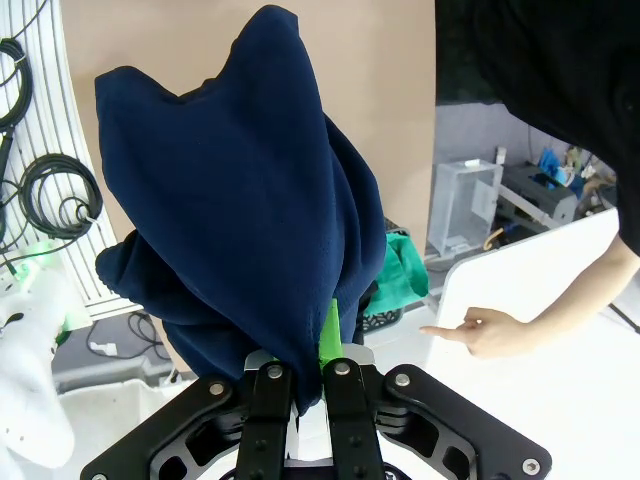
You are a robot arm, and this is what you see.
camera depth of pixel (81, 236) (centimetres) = 63
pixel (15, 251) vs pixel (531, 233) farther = pixel (531, 233)
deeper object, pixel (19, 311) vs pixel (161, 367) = pixel (161, 367)
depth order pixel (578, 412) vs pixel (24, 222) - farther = pixel (578, 412)
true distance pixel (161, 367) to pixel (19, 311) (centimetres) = 145
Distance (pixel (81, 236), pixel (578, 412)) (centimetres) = 223
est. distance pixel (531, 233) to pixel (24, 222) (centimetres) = 241
